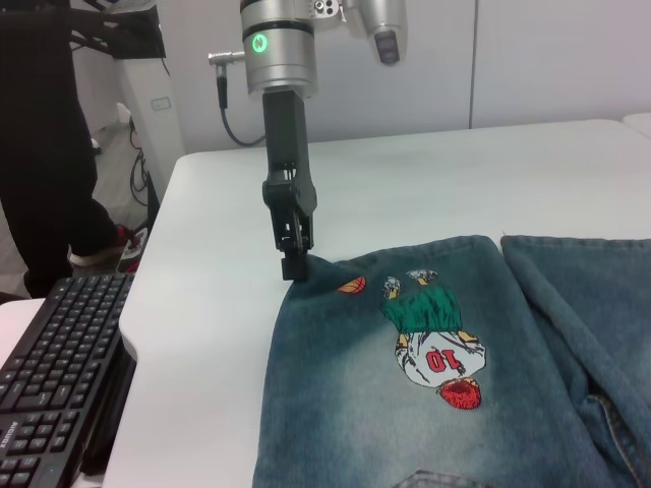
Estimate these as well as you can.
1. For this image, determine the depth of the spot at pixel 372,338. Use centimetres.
Around 43.8 centimetres
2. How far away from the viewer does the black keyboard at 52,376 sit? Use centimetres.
Around 68.4 centimetres
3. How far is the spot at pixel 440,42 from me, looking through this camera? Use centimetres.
Around 76.5 centimetres
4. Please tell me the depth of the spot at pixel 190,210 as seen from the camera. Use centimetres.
Around 65.2 centimetres
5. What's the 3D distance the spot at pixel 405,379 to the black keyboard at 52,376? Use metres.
Around 0.459 metres
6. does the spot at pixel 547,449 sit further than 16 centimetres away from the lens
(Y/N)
Y
